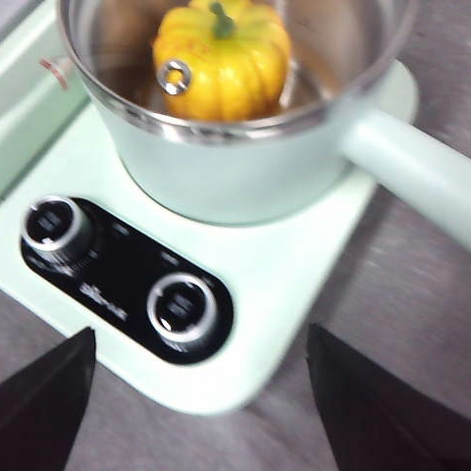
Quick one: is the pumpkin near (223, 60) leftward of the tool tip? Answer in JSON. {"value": false}
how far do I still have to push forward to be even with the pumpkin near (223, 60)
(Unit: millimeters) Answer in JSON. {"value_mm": 138}
